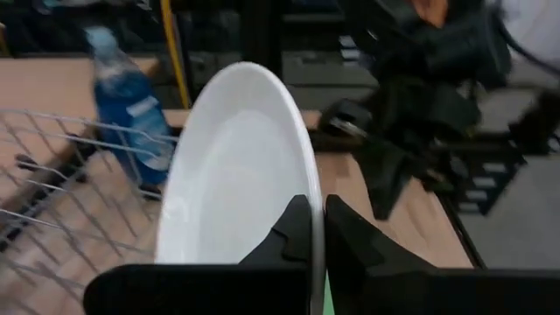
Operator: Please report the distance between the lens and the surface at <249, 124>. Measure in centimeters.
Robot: Close to 16 cm.
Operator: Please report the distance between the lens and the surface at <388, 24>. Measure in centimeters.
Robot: Close to 32 cm.
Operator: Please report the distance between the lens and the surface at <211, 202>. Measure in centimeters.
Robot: Close to 18 cm.
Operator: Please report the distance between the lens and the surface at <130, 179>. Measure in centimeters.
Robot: Close to 53 cm.
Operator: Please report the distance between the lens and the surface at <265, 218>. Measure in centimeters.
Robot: Close to 14 cm.
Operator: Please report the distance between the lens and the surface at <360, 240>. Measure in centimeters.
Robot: Close to 7 cm.
